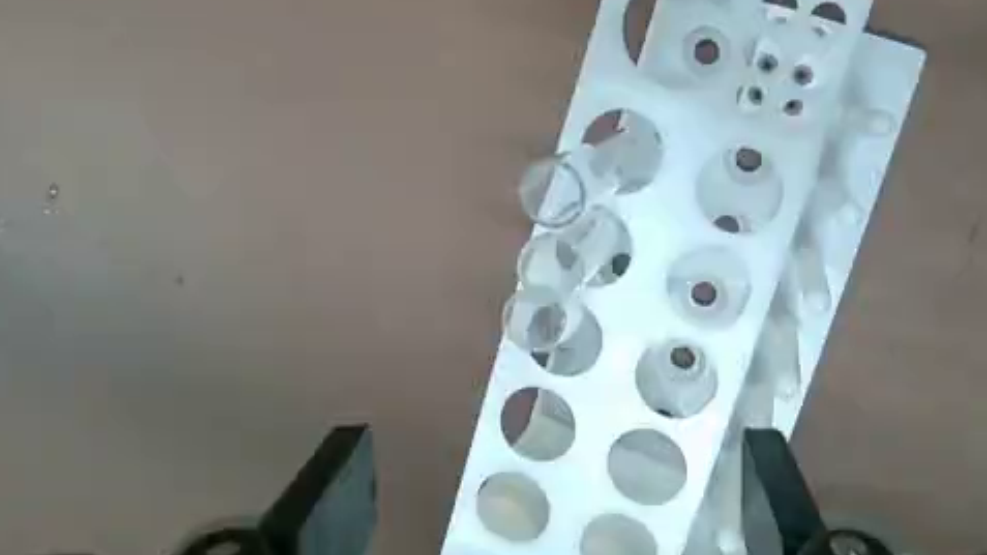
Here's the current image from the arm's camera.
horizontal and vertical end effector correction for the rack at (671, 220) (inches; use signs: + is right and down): (1.0, -1.3)
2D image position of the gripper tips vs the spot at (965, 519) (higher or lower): higher
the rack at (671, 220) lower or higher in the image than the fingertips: higher
